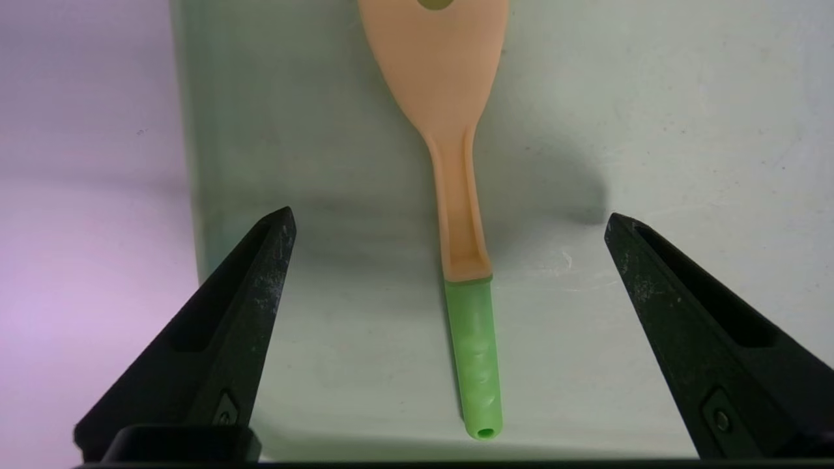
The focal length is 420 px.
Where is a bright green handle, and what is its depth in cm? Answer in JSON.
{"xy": [467, 295], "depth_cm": 13.1}
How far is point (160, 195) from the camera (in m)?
0.129
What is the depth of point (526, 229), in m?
0.134
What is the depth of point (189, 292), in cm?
14.2
